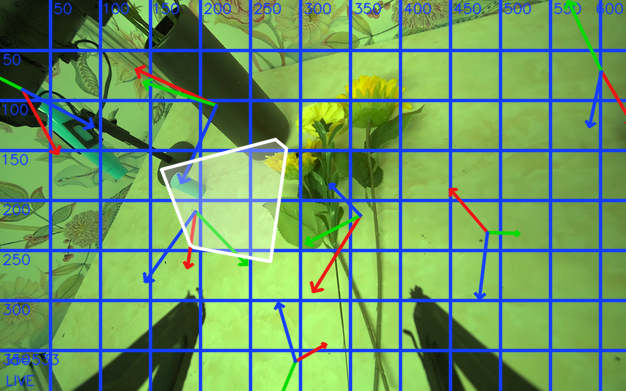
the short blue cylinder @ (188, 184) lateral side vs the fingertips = left
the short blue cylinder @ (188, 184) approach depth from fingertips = 31 cm
